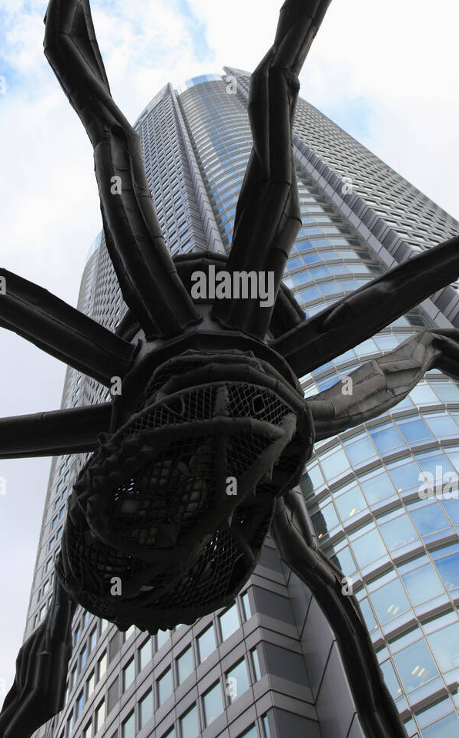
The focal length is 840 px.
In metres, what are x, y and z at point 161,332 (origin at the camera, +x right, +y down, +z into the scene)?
(-0.46, -0.25, 5.70)

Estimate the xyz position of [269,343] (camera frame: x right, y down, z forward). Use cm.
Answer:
(29, -18, 603)

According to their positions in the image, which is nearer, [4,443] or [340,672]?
[4,443]

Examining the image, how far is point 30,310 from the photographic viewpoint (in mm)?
5691

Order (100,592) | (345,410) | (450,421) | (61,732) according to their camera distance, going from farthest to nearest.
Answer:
(61,732)
(450,421)
(345,410)
(100,592)

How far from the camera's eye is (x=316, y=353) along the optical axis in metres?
6.04

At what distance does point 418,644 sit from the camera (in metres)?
21.0

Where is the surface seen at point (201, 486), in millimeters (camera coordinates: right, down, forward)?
(-164, 682, 4929)

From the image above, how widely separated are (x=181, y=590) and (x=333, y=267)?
37.4 meters

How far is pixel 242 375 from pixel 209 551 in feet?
3.72

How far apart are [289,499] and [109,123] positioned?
10.9ft

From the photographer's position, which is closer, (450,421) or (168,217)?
(450,421)

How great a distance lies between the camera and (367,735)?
660 centimetres

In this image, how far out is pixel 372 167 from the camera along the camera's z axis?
65921 millimetres

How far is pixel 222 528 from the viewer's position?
508cm

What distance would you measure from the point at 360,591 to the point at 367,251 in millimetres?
26936

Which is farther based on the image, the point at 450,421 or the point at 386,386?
the point at 450,421

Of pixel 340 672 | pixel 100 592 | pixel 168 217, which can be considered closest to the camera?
pixel 100 592

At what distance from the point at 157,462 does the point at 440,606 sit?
18467 millimetres

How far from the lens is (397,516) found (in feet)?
82.6

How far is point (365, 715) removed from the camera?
653 cm

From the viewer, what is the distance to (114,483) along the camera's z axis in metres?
4.87

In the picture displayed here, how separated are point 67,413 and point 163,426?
1229 mm
